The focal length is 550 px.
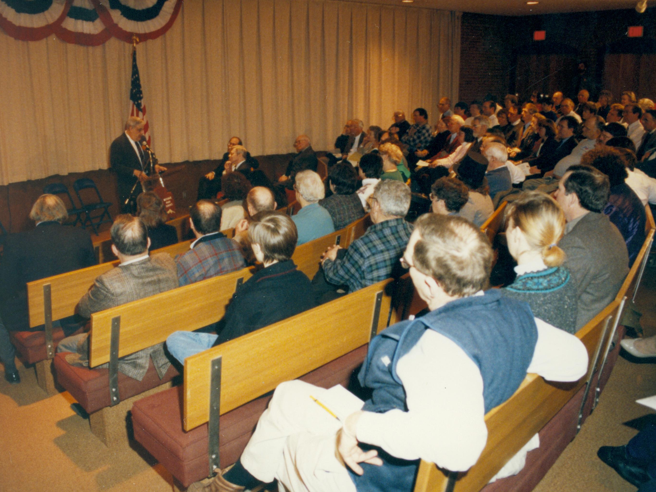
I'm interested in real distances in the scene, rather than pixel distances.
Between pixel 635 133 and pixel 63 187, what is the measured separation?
7.73 meters

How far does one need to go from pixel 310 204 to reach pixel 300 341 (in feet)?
6.21

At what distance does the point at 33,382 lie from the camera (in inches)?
141

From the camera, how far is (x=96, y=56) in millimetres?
7074

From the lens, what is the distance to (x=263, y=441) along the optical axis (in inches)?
79.1

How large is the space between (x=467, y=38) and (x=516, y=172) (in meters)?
8.56

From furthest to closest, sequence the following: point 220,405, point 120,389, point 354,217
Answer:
point 354,217, point 120,389, point 220,405

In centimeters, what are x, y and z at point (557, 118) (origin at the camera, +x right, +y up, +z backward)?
(434, 242, -1036)

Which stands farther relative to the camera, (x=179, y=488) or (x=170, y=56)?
(x=170, y=56)

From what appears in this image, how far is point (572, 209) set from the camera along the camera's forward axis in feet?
9.76

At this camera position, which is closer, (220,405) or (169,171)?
(220,405)

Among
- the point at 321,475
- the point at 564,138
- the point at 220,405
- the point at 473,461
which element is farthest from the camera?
the point at 564,138

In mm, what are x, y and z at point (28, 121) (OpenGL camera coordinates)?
(-3625, 1511, -6581)

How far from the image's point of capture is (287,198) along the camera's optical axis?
6497 millimetres

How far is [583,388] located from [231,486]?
1700 mm

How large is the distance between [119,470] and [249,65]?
24.6 ft

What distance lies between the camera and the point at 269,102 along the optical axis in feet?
31.0

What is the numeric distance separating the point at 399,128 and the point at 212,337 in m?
7.30

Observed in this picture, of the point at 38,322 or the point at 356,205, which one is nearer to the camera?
the point at 38,322

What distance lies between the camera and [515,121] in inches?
382

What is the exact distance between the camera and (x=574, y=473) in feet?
8.66

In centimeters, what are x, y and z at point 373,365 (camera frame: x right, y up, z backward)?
(14, -37, -171)

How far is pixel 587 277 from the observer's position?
2.68 m
